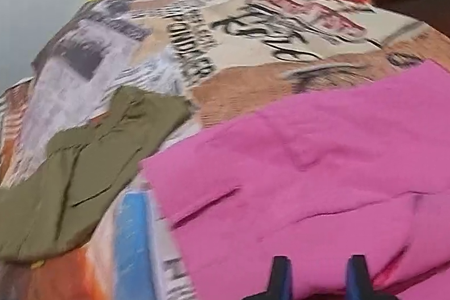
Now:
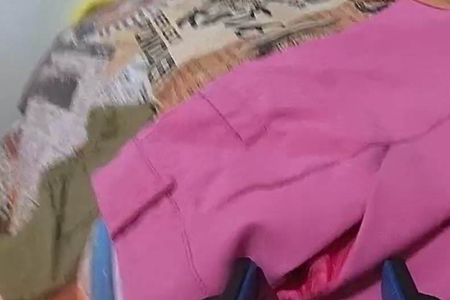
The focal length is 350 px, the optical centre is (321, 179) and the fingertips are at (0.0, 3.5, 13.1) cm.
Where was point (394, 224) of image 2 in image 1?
[423, 253]
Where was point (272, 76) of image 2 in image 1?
[327, 113]
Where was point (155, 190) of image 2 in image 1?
[216, 193]
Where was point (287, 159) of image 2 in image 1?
[337, 188]
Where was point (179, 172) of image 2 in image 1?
[239, 180]
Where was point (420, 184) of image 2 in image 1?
[442, 227]
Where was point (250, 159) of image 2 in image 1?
[304, 182]
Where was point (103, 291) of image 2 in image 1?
[136, 273]
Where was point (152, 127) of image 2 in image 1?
[210, 131]
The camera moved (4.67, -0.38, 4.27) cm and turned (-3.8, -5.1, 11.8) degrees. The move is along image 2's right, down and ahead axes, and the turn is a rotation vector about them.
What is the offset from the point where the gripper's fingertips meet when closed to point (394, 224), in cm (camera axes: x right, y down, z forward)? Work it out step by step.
In image 1: (423, 253)
Lens distortion: too large to triangulate
Depth by eye ≈ 12.3 cm
Right of the camera = (x - centre x) * depth / focal length = (394 - 321) * 12.3 / 350 = 2.6 cm
Down from the camera = (y - centre y) * depth / focal length = (224 - 179) * 12.3 / 350 = 1.6 cm
Offset = (right, down, depth) - fingertips = (2.6, 1.6, 12.3) - (0.0, 3.5, 13.1) = (2.6, -1.9, -0.8) cm
Between the fingers? no
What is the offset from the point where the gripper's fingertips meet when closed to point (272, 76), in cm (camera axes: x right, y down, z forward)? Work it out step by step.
In image 1: (327, 113)
Lens distortion: small
Without the rotation = (327, 113) rotated by (3.8, 5.1, -11.8) degrees = (342, 85)
Parallax in x = 342 - 272 = 70 px
Pixels from centre = 342 - 321 = 21 px
Depth = (focal length * move right - pixels from centre * move ahead) / parallax = (350 * 4.67 - 21 * 4.27) / 70 = (1634.5 - 89.67) / 70 = 1544.83 / 70 = 22.1 cm
Right of the camera ≈ -3.2 cm
Down from the camera ≈ -6.7 cm
Offset = (right, down, depth) - fingertips = (-3.2, -6.7, 22.1) - (0.0, 3.5, 13.1) = (-3.2, -10.2, 9.0) cm
Between the fingers? no
